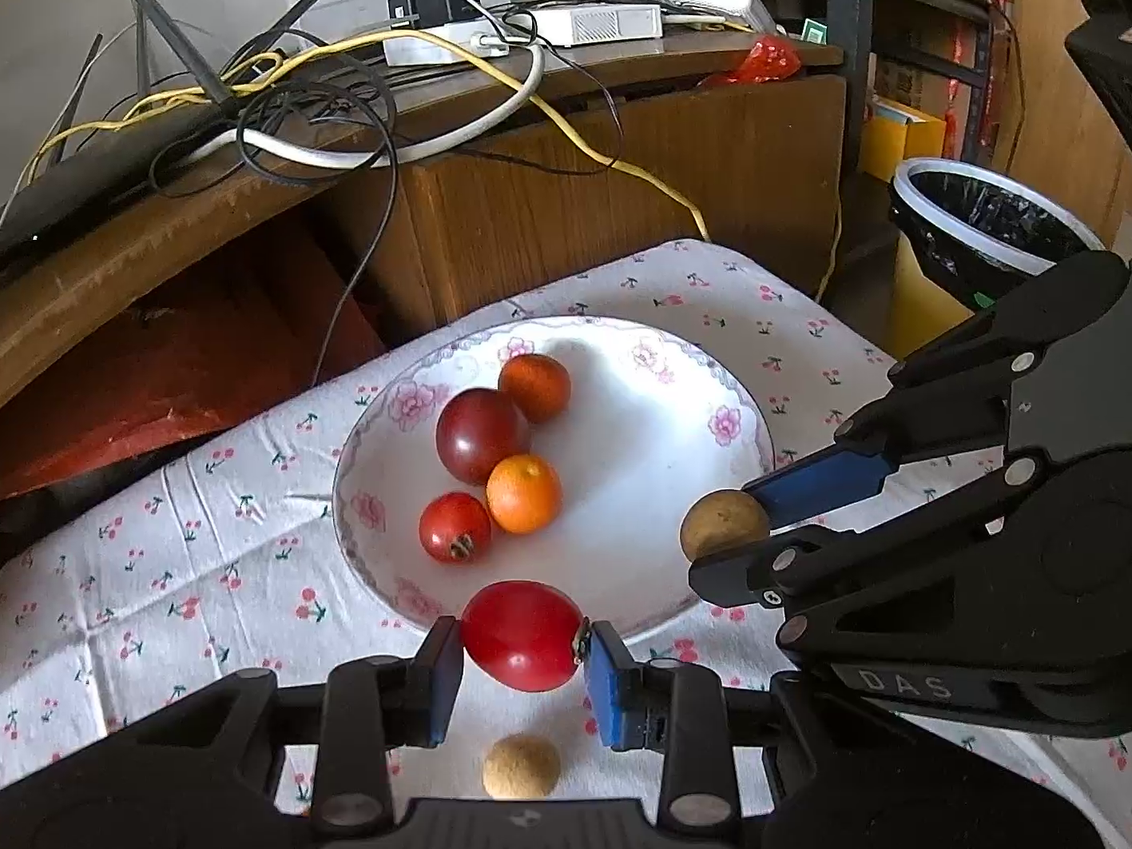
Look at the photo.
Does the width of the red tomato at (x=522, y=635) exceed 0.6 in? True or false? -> true
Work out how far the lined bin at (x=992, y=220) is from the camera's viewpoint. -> around 0.486 m
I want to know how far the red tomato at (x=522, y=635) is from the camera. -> around 0.140 m
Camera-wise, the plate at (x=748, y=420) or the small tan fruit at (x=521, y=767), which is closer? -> the small tan fruit
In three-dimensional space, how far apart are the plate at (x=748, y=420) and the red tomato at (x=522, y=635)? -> around 0.148 m
